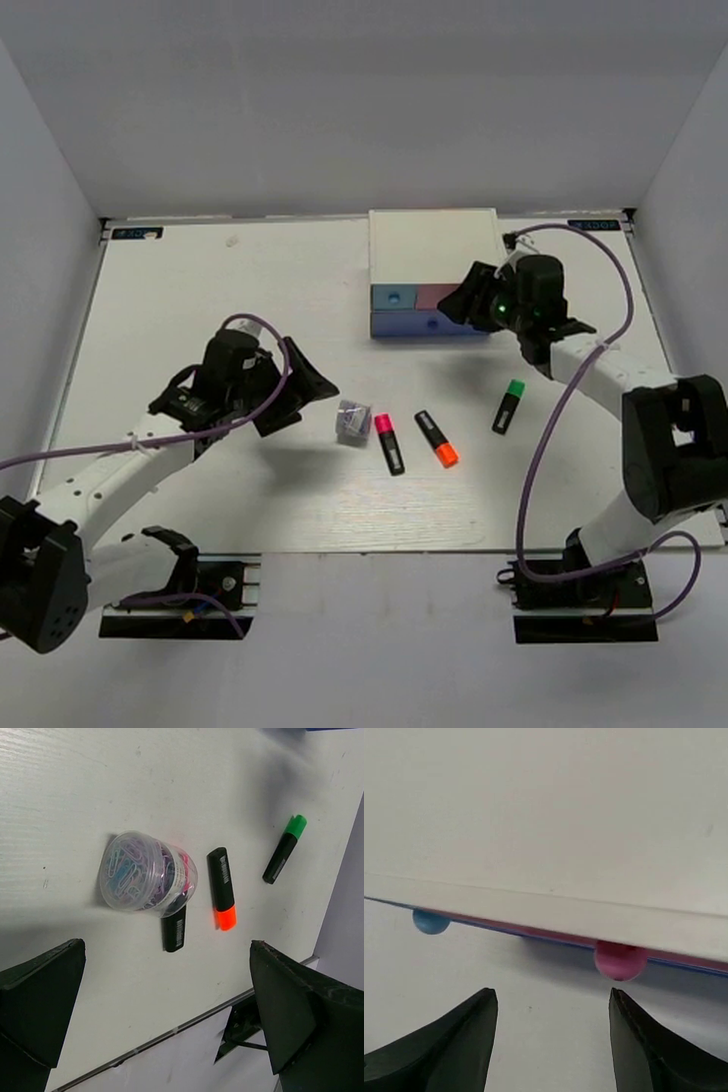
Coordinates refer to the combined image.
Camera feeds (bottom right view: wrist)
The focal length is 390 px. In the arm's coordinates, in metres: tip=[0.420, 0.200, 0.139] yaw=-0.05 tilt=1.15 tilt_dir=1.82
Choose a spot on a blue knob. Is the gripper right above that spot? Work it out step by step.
Blue knob: pixel (430, 921)
Where the gripper would land: (662, 1010)
Gap right in the image ≈ -0.074 m
Gap up in the image ≈ 0.040 m
Image right, in the arm's axes = (cos(yaw), sin(yaw)) = (cos(-0.05), sin(-0.05)) = (0.999, -0.050)
Image up, in the arm's axes = (-sin(yaw), cos(yaw)) = (0.050, 0.999)
Move = gap right * image right + gap up * image up = -0.074 * (0.999, -0.050) + 0.040 * (0.050, 0.999) = (-0.072, 0.044) m
Target = tip + move = (0.420, 0.200) + (-0.072, 0.044) = (0.348, 0.244) m
Length of the move = sqrt((-0.072)^2 + 0.044^2) = 0.084 m
Lined up (within 0.02 m)? 0.084 >= 0.02, so no
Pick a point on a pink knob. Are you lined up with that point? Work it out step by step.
Pink knob: pixel (619, 960)
Where the gripper would land: (662, 1010)
Gap right in the image ≈ 0.030 m, after correcting for the viewing angle (in raw pixels, the point is left of the landing spot)
Gap up in the image ≈ 0.012 m
Image right, in the arm's axes = (cos(yaw), sin(yaw)) = (cos(-0.05), sin(-0.05)) = (0.999, -0.050)
Image up, in the arm's axes = (-sin(yaw), cos(yaw)) = (0.050, 0.999)
Move = gap right * image right + gap up * image up = 0.030 * (0.999, -0.050) + 0.012 * (0.050, 0.999) = (0.031, 0.010) m
Target = tip + move = (0.420, 0.200) + (0.031, 0.010) = (0.451, 0.210) m
Length of the move = sqrt(0.031^2 + 0.010^2) = 0.033 m
Lined up (within 0.02 m)? 0.033 >= 0.02, so no
